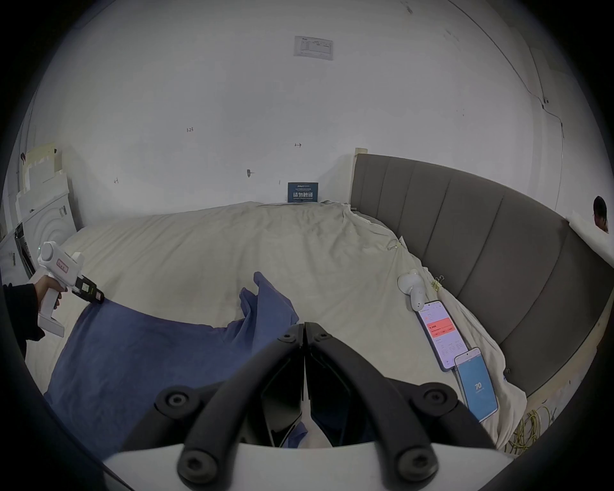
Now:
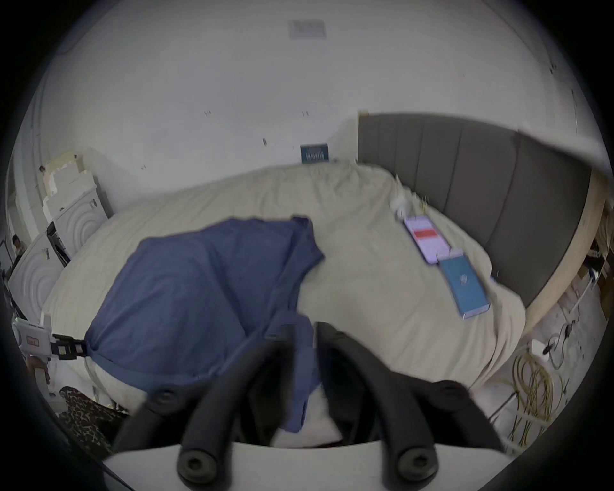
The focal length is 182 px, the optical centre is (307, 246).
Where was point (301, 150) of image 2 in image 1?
[288, 187]
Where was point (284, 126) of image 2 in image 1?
[273, 157]
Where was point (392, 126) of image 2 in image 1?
[403, 176]
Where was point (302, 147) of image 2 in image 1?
[290, 184]
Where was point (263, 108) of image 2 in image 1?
[253, 133]
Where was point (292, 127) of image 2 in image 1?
[282, 159]
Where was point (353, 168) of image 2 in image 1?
[348, 217]
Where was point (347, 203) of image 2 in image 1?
[348, 277]
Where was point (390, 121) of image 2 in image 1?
[401, 170]
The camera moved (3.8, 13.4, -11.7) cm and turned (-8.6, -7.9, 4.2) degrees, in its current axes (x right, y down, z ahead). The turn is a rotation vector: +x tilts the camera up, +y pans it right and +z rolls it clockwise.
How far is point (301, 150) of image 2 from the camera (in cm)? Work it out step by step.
Same point in image 1: (288, 187)
Lens distortion: too large to triangulate
Depth ≈ 105.8 cm
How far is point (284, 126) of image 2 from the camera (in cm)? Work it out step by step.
Same point in image 1: (273, 157)
Lens distortion: too large to triangulate
Depth ≈ 95.5 cm
